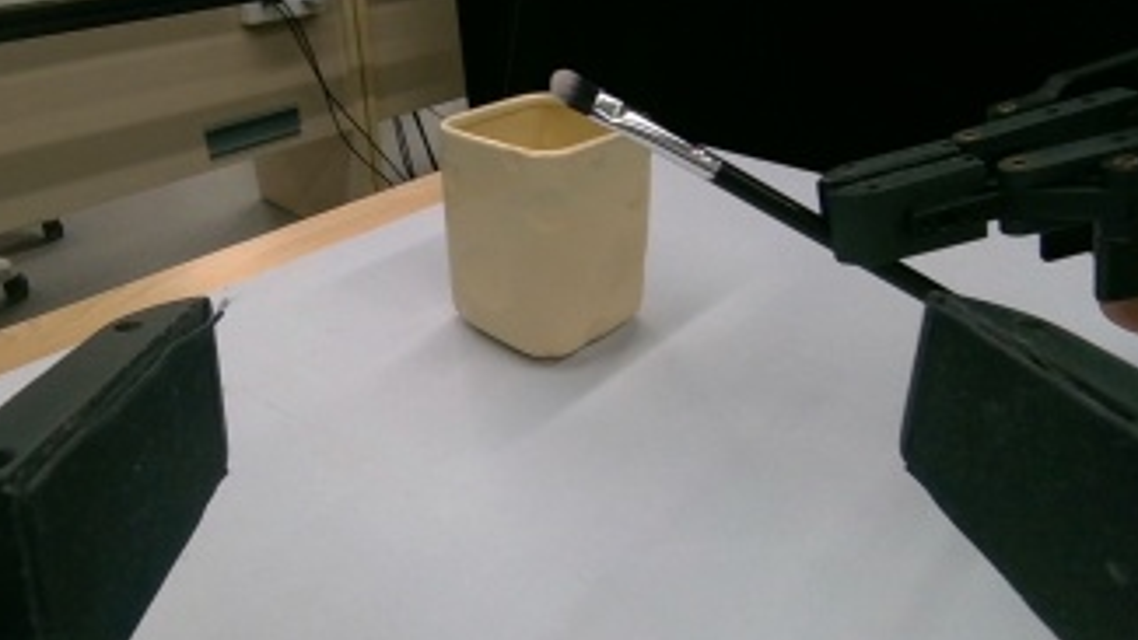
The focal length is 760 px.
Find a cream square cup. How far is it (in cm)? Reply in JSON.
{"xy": [544, 169], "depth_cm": 32.0}
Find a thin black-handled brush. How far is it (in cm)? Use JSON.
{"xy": [579, 96], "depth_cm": 21.6}
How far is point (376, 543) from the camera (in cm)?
27.9
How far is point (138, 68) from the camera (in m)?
1.382
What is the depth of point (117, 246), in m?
2.026
